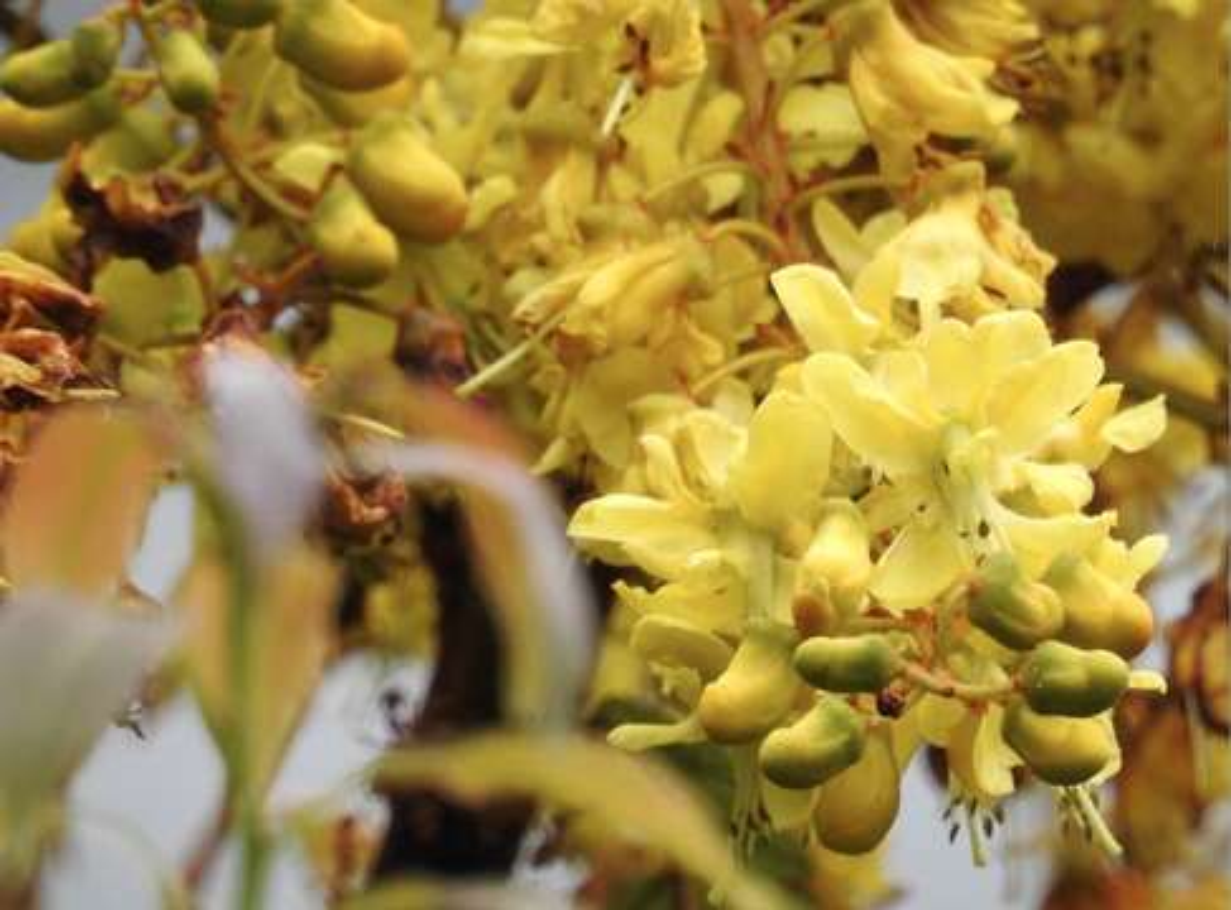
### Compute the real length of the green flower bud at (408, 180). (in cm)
1.8 cm

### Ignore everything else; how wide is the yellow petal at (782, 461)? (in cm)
0.9 cm

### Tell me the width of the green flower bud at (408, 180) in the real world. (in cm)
1.1 cm

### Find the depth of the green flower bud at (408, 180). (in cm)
59.8 cm

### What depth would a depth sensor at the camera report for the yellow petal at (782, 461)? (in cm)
50.3 cm

